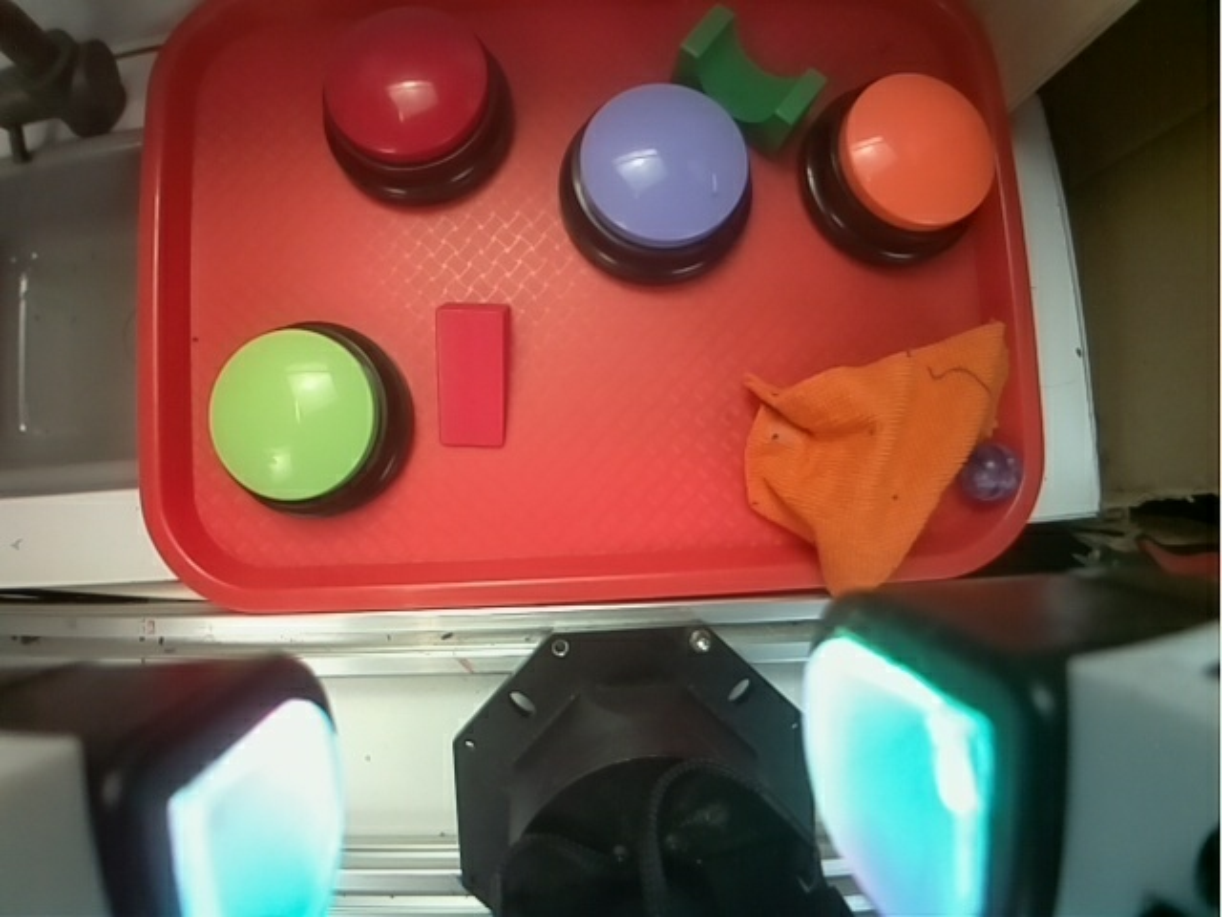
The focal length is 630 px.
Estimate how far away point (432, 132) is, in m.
0.267
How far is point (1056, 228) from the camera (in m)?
0.303
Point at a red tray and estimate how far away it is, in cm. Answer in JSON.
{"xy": [575, 537], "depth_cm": 29.3}
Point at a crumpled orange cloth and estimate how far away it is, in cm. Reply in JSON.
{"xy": [877, 453], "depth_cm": 24.2}
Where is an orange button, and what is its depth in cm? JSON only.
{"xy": [915, 161], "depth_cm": 26.2}
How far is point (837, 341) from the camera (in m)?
0.296
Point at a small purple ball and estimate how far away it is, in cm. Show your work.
Position in the image: (991, 472)
Edge pixels: (979, 503), (1007, 447)
Span in pixels = √((1007 − 979)² + (503 − 447)²) = 63 px
Real span ≈ 2.9 cm
Distance from the camera = focal length × real span / span in pixels = 630 × 2.9 / 63 = 29.0 cm
